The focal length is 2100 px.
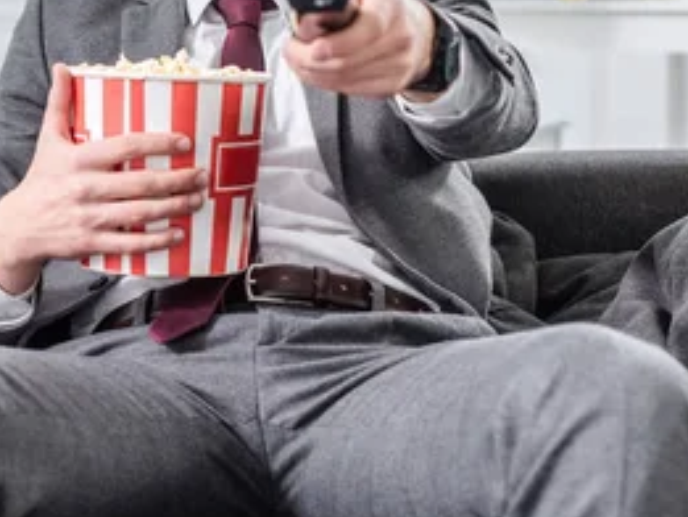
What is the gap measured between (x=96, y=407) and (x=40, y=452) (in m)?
0.09

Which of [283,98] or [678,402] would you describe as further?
[283,98]

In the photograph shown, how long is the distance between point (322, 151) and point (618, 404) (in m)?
0.56

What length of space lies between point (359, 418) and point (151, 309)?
266 mm

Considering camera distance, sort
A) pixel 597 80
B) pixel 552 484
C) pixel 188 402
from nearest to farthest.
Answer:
pixel 552 484 < pixel 188 402 < pixel 597 80

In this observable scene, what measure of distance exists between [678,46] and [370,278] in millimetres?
1931

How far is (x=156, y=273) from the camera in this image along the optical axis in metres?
1.70

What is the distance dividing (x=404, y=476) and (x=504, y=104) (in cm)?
36

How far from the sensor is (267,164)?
6.58ft

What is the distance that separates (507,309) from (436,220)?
223 millimetres

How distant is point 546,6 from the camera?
381 centimetres

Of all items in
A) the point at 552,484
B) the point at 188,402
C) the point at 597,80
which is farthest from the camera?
the point at 597,80

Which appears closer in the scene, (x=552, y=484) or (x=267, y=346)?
(x=552, y=484)

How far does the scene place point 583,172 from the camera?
2395 millimetres

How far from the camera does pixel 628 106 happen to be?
19.9ft

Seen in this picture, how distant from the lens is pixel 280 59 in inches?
79.8

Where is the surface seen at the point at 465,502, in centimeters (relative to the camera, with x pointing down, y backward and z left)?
(19, -163, -9)

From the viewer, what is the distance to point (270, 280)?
1.89m

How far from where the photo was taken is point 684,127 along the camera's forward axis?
4767 millimetres

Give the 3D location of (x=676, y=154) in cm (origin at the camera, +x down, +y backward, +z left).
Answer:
(-12, -246, -38)

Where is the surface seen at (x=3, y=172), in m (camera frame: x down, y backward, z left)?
(-0.08, -2.02, 0.33)

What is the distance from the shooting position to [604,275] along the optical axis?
2282mm

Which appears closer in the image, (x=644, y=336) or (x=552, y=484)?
(x=552, y=484)
